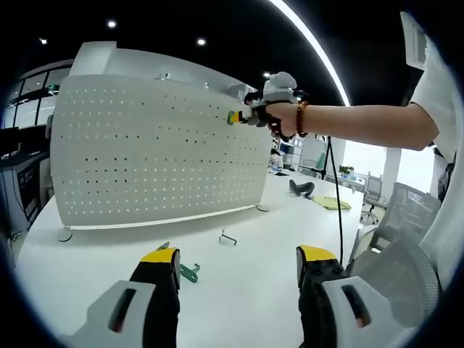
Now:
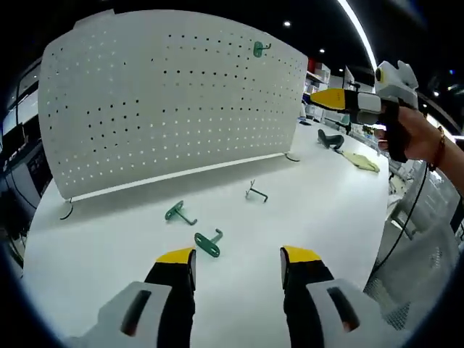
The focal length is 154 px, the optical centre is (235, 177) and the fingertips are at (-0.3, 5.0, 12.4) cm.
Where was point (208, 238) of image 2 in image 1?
[189, 268]
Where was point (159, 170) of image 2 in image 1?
[148, 217]
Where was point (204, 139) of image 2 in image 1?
[185, 194]
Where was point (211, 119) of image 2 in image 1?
[192, 178]
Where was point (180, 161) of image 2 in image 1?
[166, 211]
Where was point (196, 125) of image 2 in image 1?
[180, 183]
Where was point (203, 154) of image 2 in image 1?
[184, 207]
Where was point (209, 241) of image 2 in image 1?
[189, 270]
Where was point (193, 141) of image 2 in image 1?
[177, 195]
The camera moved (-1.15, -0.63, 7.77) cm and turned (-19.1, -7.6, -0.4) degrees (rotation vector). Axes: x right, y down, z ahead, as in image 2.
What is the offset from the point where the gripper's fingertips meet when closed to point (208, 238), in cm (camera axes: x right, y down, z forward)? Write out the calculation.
In image 1: (189, 268)
Lens distortion: too large to triangulate
Depth ≈ 21.7 cm
Right of the camera ≈ -4.1 cm
Down from the camera ≈ 9.1 cm
Offset = (right, down, depth) - fingertips = (-4.1, 9.1, 21.7) - (-0.3, 5.0, 12.4) = (-3.8, 4.1, 9.3) cm
Between the fingers? no
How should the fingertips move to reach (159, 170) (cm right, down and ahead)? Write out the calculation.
In image 1: (148, 217)
Lens distortion: too large to triangulate
Depth ≈ 31.1 cm
Right of the camera ≈ -16.8 cm
Down from the camera ≈ -1.5 cm
Offset = (right, down, depth) - fingertips = (-16.8, -1.5, 31.1) - (-0.3, 5.0, 12.4) = (-16.5, -6.5, 18.7) cm
Between the fingers? no
